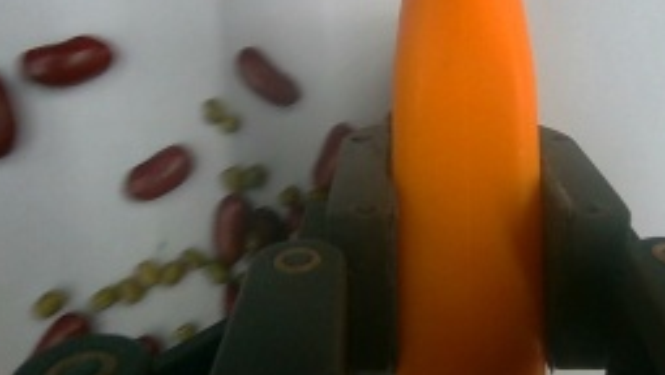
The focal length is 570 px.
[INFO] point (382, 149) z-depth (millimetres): 88
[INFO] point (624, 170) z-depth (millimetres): 170
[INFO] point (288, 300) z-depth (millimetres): 63
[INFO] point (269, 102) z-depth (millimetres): 132
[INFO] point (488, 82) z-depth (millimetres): 71
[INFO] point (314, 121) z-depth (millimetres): 136
